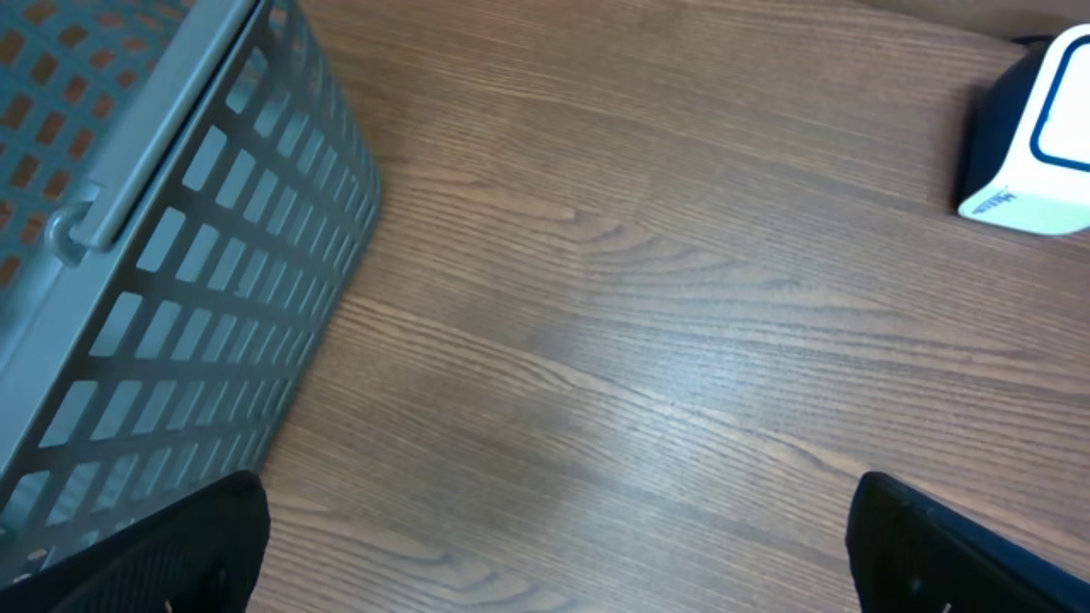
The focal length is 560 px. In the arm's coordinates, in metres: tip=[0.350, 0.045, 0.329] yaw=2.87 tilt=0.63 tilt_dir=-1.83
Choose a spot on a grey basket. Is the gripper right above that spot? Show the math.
Grey basket: pixel (172, 283)
Where the gripper would land: (550, 429)
Offset right in the picture ≈ -0.157 m
Offset up in the picture ≈ 0.066 m
Picture right, in the arm's axes = (cos(yaw), sin(yaw)) = (cos(2.87), sin(2.87)) = (-0.963, 0.268)
Picture up, in the arm's axes = (-sin(yaw), cos(yaw)) = (-0.268, -0.963)
Move = offset right · picture right + offset up · picture up = -0.157 · (-0.963, 0.268) + 0.066 · (-0.268, -0.963) = (0.134, -0.106) m
New position = tip + move = (0.350, 0.045) + (0.134, -0.106) = (0.484, -0.061) m
Length of the move = √(0.134² + (-0.106)²) = 0.171 m
Lined up (within 0.02 m)? 0.171 ≥ 0.02, so no
